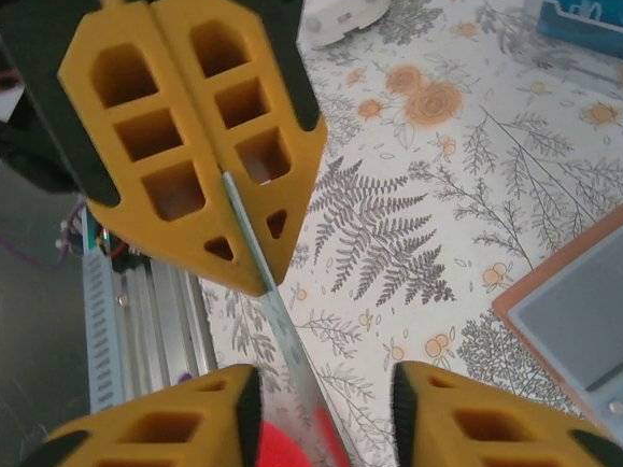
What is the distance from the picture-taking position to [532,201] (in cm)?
27.8

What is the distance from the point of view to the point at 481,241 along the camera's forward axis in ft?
0.933

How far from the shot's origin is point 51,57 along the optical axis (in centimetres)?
7.6

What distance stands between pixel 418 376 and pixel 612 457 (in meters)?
0.033

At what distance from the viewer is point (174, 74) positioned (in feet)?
0.269

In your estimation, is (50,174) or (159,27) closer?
(159,27)

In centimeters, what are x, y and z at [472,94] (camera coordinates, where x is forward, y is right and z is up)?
(33.1, 12.8, 11.1)

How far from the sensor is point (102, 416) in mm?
69

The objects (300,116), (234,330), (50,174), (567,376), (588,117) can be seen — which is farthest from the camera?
(50,174)

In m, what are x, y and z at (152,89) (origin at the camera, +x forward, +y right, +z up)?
(0.090, -0.034, 0.030)

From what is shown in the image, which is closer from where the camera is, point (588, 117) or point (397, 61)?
point (588, 117)

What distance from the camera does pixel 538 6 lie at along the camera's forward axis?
0.302 meters

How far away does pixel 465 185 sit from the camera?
305 millimetres

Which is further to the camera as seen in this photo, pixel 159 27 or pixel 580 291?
pixel 580 291

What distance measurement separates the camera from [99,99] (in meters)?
0.080

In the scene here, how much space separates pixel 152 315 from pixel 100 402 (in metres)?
0.088

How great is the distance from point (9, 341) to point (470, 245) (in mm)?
500

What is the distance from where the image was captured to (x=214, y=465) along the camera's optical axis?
0.062m

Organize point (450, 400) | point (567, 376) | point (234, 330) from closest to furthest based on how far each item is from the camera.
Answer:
point (450, 400), point (567, 376), point (234, 330)

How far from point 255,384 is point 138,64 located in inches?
2.76

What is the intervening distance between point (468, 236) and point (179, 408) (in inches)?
10.06

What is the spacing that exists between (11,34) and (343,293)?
0.266 metres

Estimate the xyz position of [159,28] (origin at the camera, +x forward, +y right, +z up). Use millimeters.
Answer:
(81, -29, 39)
